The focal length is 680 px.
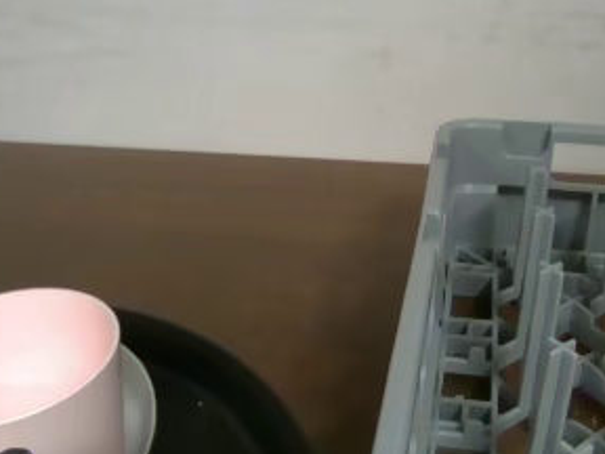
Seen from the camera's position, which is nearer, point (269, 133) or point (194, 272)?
point (194, 272)

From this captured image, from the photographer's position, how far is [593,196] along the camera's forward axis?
1.360 feet

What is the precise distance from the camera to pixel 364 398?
1.162 ft

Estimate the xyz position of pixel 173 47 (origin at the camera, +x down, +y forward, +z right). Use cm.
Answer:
(-15.9, 61.9, -11.2)

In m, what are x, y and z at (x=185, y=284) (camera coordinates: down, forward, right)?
(0.039, 0.462, -0.076)

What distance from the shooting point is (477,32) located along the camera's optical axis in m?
0.554

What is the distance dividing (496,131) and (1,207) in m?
0.400

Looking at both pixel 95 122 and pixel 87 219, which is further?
pixel 95 122

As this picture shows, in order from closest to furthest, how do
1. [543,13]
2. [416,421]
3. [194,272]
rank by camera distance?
[416,421] < [194,272] < [543,13]

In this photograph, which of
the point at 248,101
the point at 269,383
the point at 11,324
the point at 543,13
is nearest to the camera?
the point at 11,324

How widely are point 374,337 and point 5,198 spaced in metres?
0.355

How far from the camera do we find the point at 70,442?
0.786ft

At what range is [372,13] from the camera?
22.29 inches

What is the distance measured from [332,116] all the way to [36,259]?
273mm

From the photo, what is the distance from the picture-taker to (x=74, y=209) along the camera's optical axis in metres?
0.567

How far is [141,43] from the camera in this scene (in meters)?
0.624

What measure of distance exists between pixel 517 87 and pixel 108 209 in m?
0.353

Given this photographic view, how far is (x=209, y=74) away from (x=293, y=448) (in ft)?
1.336

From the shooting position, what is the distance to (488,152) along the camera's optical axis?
1.385 ft

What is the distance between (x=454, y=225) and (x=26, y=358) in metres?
0.268

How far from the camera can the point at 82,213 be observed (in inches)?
22.00

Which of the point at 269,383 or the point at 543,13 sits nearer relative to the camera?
the point at 269,383

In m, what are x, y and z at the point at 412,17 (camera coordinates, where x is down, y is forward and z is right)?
(-0.173, 0.560, 0.092)
